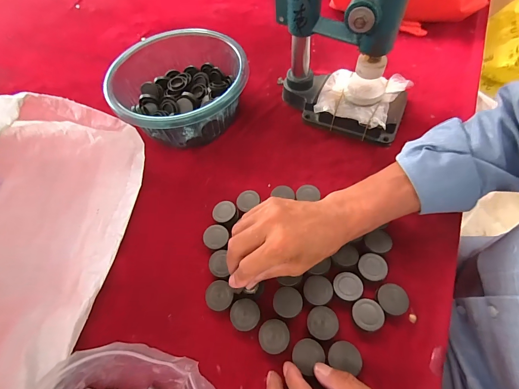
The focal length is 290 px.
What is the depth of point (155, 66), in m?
0.424
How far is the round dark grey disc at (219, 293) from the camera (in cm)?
34.0
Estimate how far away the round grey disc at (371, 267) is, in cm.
34.2
